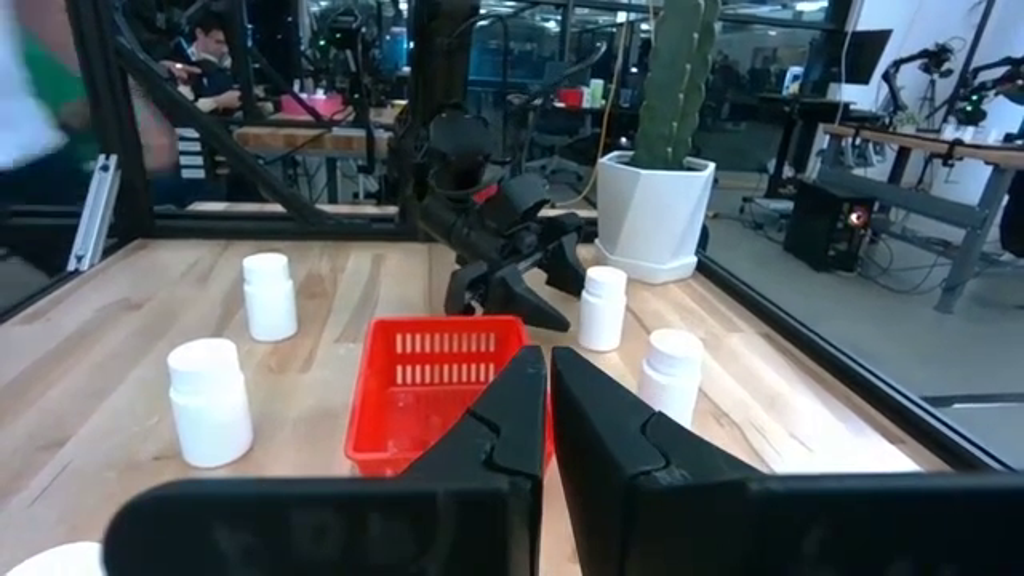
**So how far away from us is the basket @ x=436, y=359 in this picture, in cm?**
39.9 cm

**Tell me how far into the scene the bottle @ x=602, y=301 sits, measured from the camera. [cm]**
45.8 cm

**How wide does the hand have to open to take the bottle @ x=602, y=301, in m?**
0.039 m

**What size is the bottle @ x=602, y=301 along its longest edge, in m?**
0.077 m

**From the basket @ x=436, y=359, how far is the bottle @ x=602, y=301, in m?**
0.156 m

